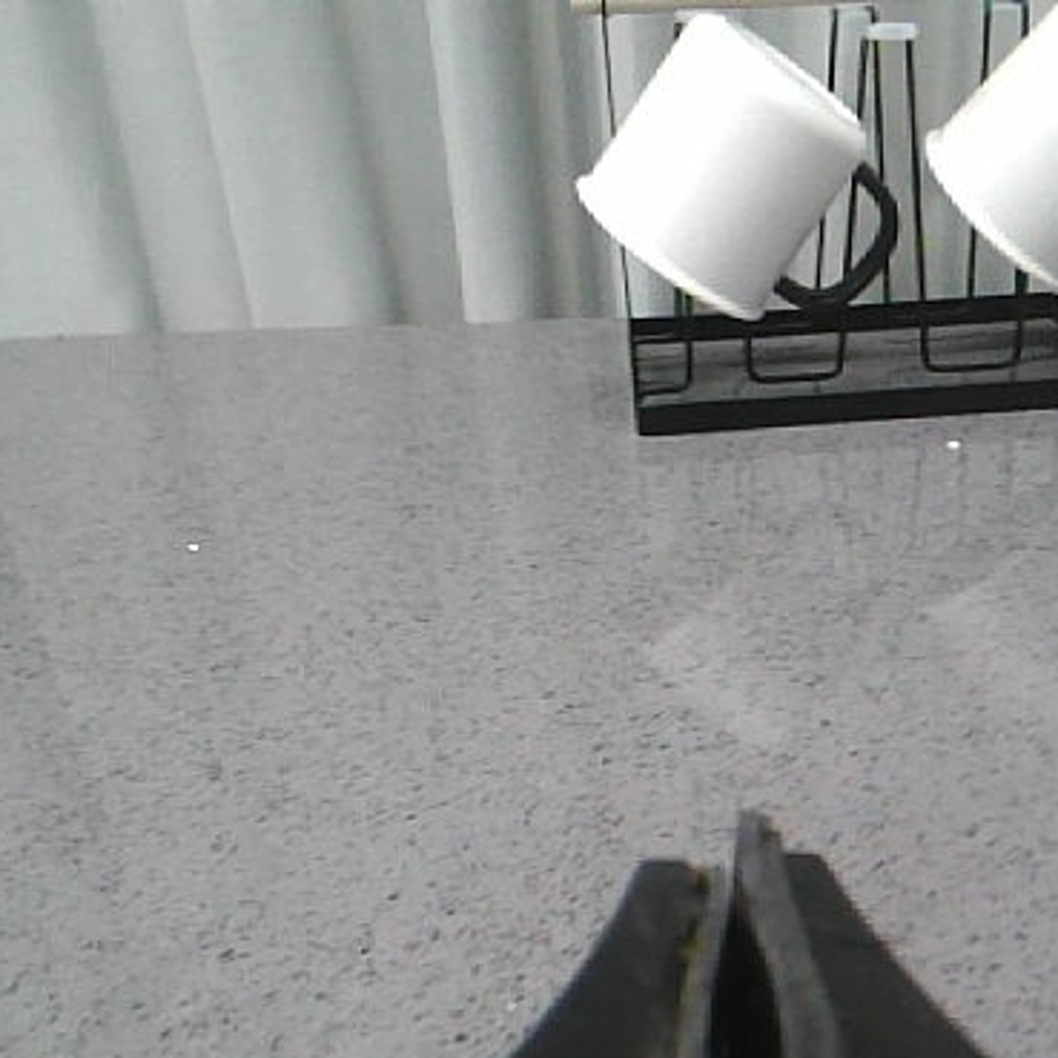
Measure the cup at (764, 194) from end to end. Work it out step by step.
Physical size ≈ 12.6 cm
Opposite edges: (634, 104), (877, 272)
Size in pixels = sqrt((877 - 634)^2 + (272 - 104)^2) = 295 px
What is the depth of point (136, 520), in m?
0.571
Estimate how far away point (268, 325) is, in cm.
79.2
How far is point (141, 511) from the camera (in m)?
0.579
